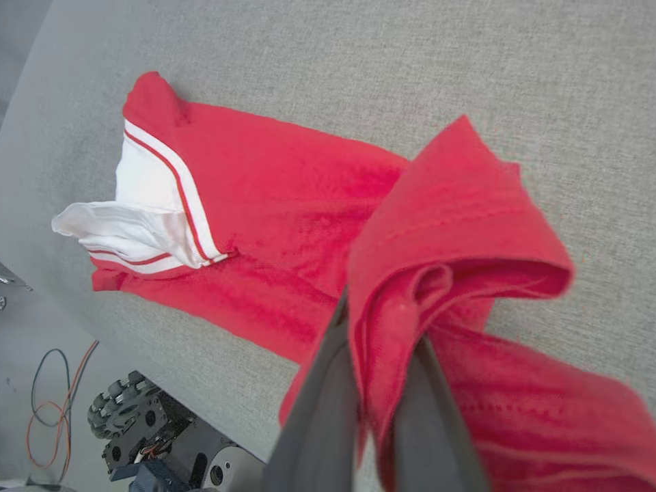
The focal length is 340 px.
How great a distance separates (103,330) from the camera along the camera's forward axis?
1.112ft

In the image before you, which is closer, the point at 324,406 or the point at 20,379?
the point at 324,406

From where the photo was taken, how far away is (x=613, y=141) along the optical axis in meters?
0.149

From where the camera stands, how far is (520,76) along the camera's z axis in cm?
17.3

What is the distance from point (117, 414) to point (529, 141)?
67.3cm

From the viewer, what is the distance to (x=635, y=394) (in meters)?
0.133

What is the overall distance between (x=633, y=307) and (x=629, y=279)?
0.041 ft

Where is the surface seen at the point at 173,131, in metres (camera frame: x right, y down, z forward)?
(-0.117, -0.087, 0.266)

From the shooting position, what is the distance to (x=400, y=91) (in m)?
0.204

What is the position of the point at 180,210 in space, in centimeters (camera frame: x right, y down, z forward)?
(-10.4, -2.5, 25.0)

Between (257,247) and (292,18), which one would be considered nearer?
(257,247)

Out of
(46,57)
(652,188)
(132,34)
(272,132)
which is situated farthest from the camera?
(46,57)

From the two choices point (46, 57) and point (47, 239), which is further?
point (46, 57)

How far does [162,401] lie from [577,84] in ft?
2.063

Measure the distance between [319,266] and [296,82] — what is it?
137 millimetres

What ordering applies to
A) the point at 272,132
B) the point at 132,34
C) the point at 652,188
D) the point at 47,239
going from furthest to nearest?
the point at 47,239 → the point at 132,34 → the point at 272,132 → the point at 652,188

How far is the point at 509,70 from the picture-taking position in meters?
0.176

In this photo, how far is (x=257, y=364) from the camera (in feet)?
0.785

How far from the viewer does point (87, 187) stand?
361 mm

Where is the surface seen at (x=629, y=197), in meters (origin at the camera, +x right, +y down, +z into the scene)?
(0.142, -0.023, 0.143)

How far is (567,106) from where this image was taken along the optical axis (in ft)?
0.525

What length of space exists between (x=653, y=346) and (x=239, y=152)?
257mm

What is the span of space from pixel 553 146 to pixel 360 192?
0.104m
